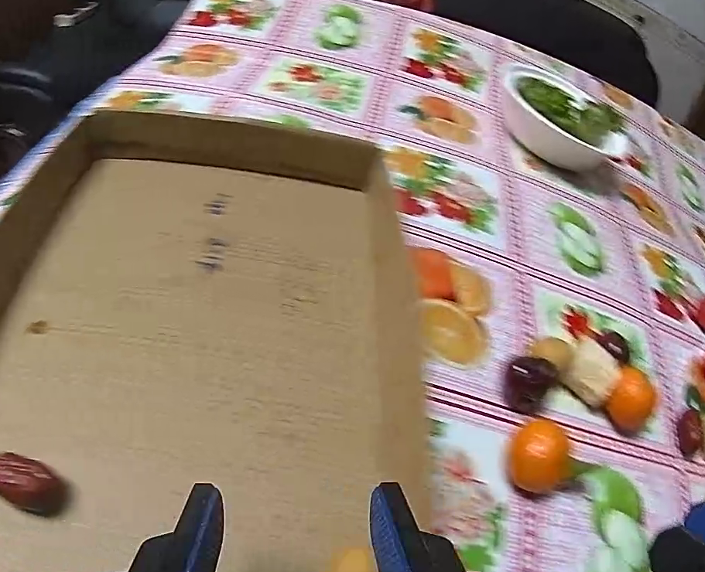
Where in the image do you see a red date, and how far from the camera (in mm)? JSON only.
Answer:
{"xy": [25, 483], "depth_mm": 134}

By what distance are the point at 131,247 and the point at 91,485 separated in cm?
13.6

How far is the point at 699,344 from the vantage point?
326mm

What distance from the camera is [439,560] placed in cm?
8.2

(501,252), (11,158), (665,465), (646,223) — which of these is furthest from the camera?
(11,158)

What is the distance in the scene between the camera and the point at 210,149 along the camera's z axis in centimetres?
30.4

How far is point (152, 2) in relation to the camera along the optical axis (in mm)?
1246

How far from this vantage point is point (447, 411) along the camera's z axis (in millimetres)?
227

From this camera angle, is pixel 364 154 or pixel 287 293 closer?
pixel 287 293

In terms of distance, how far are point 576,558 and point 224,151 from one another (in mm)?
317

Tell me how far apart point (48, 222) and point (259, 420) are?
17.8 centimetres

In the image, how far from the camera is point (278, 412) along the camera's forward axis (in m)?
0.199

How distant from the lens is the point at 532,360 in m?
0.230

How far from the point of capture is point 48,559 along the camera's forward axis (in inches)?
5.10

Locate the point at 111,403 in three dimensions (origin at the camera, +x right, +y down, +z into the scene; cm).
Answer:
(-10.3, 4.8, 18.1)

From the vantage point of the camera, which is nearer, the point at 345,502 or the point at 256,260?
the point at 345,502

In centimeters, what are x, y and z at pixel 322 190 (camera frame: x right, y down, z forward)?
(-1.9, -6.5, 31.8)

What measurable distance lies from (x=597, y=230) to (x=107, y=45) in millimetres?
1352
